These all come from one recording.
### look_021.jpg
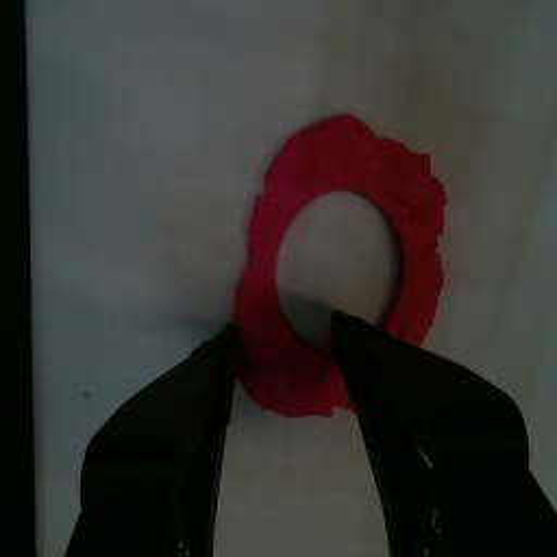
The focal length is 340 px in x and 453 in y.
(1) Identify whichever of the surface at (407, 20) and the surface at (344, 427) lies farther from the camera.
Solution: The surface at (344, 427)
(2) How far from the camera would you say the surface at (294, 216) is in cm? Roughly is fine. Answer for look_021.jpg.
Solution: 14 cm
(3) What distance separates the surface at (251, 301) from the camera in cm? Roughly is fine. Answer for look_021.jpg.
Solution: 14 cm
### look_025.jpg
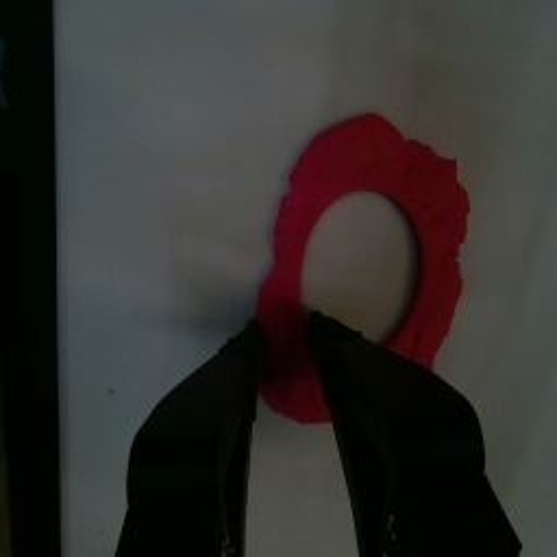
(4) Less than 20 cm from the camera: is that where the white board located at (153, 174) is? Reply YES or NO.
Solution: YES
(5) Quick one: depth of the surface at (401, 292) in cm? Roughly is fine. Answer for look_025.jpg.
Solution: 15 cm
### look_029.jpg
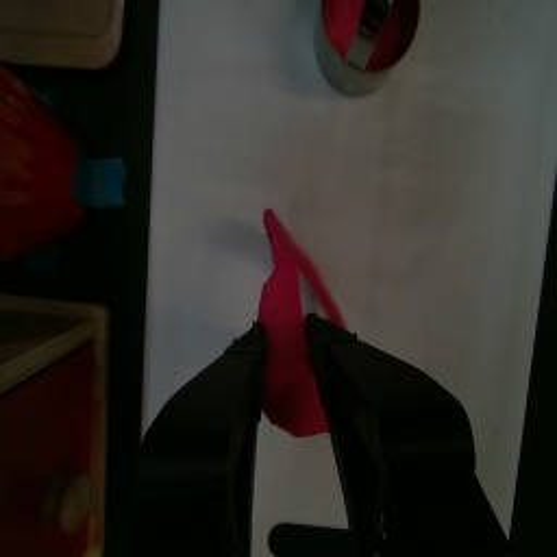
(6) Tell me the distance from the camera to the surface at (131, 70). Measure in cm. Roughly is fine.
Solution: 23 cm
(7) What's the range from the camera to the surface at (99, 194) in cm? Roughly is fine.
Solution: 24 cm
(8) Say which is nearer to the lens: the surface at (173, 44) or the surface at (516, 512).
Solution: The surface at (173, 44)
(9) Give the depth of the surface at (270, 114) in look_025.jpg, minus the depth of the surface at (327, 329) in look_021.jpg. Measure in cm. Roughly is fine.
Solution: -2 cm
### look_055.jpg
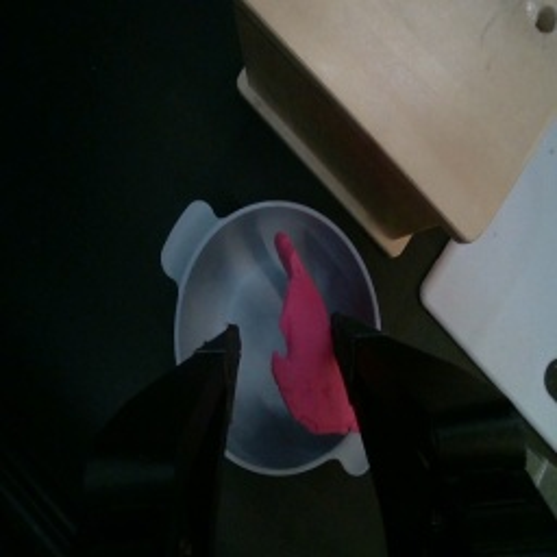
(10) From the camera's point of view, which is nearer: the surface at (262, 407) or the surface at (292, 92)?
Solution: The surface at (292, 92)
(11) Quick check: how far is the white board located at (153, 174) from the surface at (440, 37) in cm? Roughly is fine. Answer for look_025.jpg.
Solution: 12 cm
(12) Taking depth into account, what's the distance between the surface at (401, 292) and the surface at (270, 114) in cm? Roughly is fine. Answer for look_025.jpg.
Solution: 8 cm
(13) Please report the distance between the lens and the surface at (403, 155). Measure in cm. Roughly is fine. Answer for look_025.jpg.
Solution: 14 cm
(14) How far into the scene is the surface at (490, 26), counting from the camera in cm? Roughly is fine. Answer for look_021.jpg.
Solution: 13 cm
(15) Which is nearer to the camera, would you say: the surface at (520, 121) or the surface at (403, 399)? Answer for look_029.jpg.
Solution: The surface at (403, 399)
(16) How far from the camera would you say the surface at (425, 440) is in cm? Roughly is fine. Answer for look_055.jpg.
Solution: 8 cm
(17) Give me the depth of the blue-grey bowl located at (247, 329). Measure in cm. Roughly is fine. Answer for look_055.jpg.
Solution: 26 cm
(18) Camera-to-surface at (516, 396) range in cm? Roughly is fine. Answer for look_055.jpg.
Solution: 26 cm
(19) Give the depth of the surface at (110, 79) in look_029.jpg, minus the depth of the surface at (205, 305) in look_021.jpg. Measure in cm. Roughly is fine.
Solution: 9 cm
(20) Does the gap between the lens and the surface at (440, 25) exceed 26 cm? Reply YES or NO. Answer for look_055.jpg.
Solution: NO
